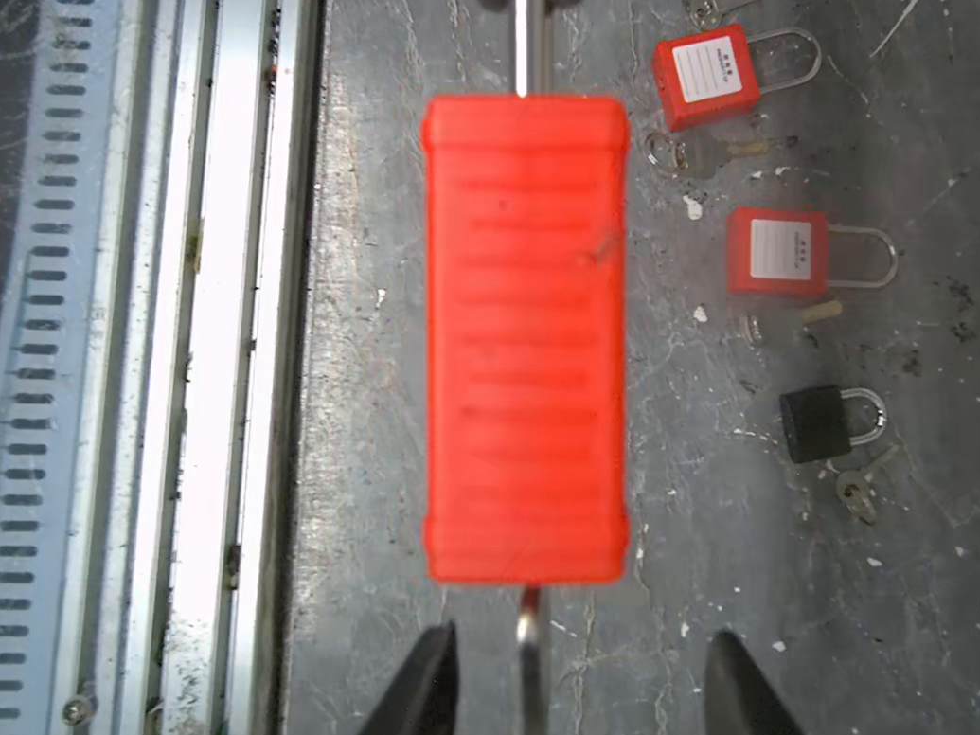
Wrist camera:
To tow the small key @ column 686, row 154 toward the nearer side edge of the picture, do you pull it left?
No
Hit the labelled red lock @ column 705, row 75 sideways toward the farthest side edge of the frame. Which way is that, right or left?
Left
